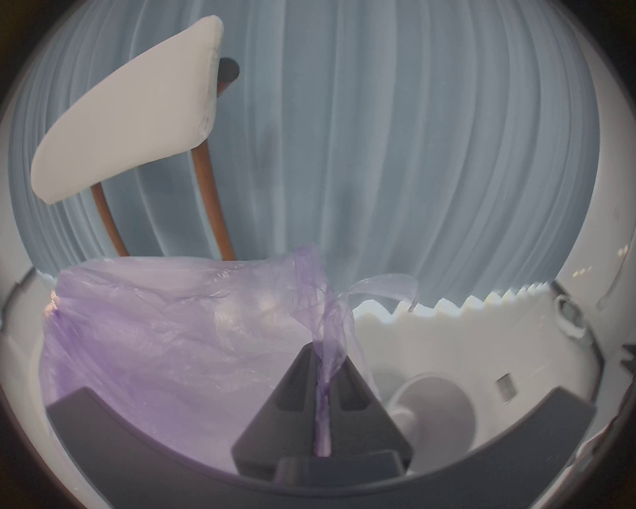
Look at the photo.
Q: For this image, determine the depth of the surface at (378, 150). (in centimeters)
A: It's roughly 31.9 centimeters from the lens.
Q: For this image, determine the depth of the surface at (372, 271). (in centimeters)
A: It's roughly 60.8 centimeters from the lens.
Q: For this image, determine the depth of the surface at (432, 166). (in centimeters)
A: It's roughly 37.6 centimeters from the lens.
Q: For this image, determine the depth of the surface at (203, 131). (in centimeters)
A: It's roughly 12.1 centimeters from the lens.
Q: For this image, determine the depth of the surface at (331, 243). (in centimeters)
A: It's roughly 53.5 centimeters from the lens.
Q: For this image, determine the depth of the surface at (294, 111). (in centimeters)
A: It's roughly 27.8 centimeters from the lens.
